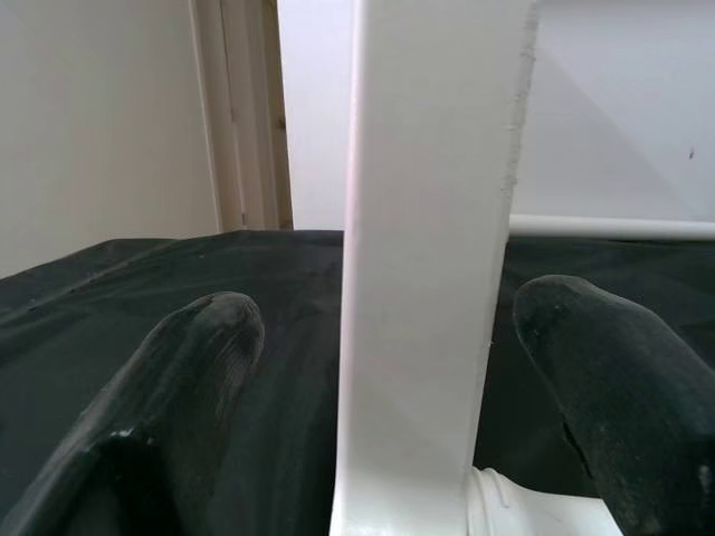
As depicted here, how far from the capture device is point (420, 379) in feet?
0.345

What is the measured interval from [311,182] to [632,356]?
2.091 ft

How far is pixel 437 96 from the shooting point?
86mm

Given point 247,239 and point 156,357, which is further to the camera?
point 247,239

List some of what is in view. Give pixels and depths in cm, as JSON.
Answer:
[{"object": "panel", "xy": [430, 223], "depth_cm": 9.3}]

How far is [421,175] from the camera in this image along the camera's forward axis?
0.092m

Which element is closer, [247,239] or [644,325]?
[644,325]

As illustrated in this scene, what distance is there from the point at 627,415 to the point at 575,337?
1.6 cm

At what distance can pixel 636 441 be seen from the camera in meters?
0.064

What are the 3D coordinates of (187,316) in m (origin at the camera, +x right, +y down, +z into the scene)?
(-0.030, 0.010, 0.080)

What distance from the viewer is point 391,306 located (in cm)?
10.0

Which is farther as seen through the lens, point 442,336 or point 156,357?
point 442,336

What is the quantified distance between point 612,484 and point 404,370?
47 millimetres

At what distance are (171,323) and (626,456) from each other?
7.4 centimetres

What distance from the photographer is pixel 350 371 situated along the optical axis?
0.349 feet

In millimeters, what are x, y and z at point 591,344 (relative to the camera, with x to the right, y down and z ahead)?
(39, 14, 74)

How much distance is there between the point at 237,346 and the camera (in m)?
0.085

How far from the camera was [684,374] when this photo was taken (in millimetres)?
61
